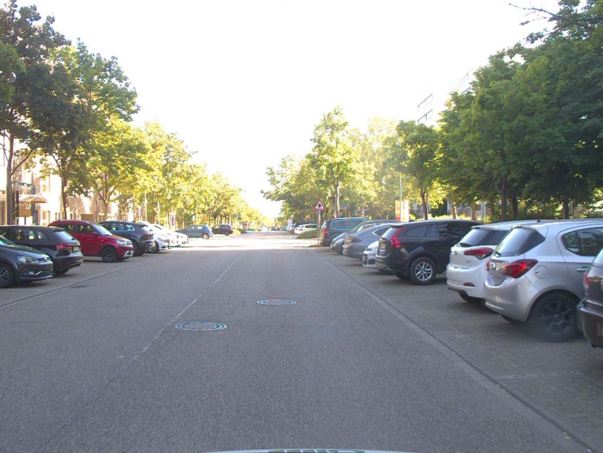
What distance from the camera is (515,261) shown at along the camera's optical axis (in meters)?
8.13

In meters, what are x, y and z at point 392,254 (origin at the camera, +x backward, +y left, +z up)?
(-15.04, -2.24, -0.65)

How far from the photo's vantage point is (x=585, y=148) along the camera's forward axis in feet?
90.0

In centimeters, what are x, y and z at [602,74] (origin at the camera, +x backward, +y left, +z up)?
(-2187, -1067, 512)

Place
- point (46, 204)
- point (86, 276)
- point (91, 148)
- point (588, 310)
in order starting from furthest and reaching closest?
1. point (46, 204)
2. point (91, 148)
3. point (86, 276)
4. point (588, 310)

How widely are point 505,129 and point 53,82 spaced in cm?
1929

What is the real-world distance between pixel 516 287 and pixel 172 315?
5372mm

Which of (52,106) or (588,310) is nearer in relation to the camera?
(588,310)

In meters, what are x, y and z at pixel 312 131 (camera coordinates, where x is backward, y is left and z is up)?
(-41.77, -0.74, 6.17)

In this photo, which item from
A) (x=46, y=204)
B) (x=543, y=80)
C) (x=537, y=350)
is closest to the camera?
(x=537, y=350)

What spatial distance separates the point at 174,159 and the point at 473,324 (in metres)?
52.6

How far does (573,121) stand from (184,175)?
142 feet

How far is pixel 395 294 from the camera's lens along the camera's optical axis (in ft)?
43.5

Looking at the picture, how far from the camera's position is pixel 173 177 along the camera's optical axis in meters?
61.3

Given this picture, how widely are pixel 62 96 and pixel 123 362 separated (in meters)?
23.8

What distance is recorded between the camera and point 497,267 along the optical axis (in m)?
8.46

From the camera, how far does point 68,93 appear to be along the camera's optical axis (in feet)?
91.8

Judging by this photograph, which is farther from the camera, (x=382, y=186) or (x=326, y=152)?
(x=382, y=186)

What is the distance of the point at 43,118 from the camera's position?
30365 millimetres

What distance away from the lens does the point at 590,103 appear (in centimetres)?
2308

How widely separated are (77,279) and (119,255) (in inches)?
286

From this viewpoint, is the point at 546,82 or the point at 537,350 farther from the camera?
the point at 546,82

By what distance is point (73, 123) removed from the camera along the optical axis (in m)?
27.8
